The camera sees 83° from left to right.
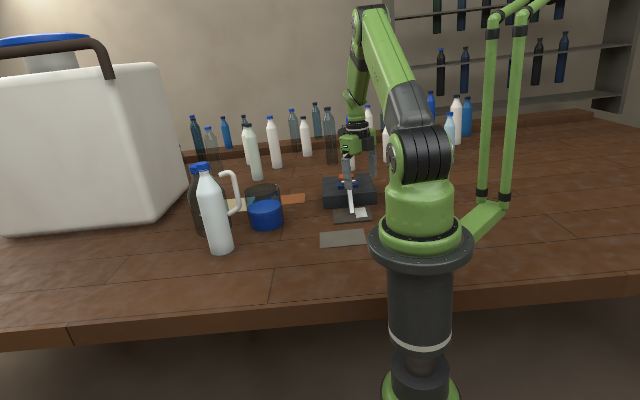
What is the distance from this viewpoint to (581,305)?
1710 mm

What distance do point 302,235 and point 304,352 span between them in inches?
31.81

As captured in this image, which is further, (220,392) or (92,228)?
(220,392)

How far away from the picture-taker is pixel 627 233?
89.1 centimetres

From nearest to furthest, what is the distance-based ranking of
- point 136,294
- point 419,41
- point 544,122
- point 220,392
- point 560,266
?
1. point 560,266
2. point 136,294
3. point 220,392
4. point 544,122
5. point 419,41

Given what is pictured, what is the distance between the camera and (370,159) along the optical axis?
1.091m

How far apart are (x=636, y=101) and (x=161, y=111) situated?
3.040 metres

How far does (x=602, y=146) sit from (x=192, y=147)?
2379mm

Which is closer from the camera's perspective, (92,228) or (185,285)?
(185,285)

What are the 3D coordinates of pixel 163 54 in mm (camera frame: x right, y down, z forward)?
(-1028, -956, 2390)

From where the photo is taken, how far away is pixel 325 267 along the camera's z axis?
2.945 feet

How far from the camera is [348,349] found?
1618 mm

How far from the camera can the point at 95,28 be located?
91.68 inches

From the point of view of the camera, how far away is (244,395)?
1.456 metres

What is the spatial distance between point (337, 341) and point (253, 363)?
38.6 cm

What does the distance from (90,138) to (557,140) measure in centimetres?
185.3

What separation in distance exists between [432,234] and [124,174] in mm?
1018

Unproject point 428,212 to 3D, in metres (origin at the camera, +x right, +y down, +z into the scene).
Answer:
(0.157, 0.018, 0.526)

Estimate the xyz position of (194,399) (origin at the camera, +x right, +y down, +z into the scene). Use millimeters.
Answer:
(-505, 803, 1464)

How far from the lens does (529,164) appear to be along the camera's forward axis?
1400 millimetres

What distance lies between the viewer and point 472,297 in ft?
2.526

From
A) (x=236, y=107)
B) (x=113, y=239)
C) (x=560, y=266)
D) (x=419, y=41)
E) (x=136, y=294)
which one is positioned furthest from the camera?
(x=236, y=107)

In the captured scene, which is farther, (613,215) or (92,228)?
(92,228)
